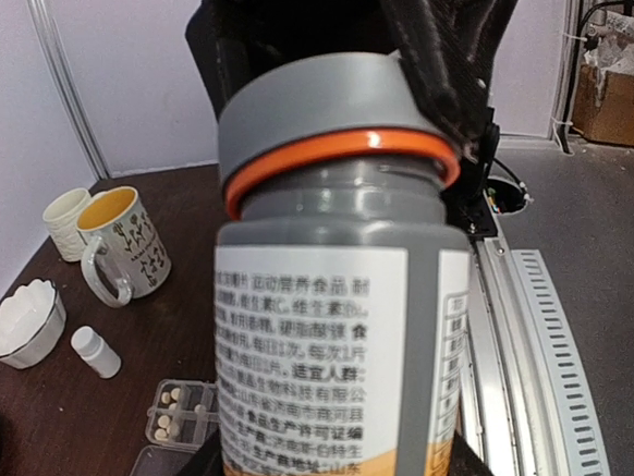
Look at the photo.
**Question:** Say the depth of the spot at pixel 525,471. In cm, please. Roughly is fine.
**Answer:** 22 cm from the camera.

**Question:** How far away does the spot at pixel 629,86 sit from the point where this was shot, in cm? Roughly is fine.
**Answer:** Approximately 49 cm.

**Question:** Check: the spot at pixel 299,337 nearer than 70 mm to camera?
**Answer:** Yes.

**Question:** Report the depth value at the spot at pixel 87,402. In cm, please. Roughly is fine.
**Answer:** It's about 32 cm away.

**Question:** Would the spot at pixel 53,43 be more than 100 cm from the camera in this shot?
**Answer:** No.

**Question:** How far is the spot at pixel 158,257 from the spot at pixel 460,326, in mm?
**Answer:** Somewhere around 432 mm.

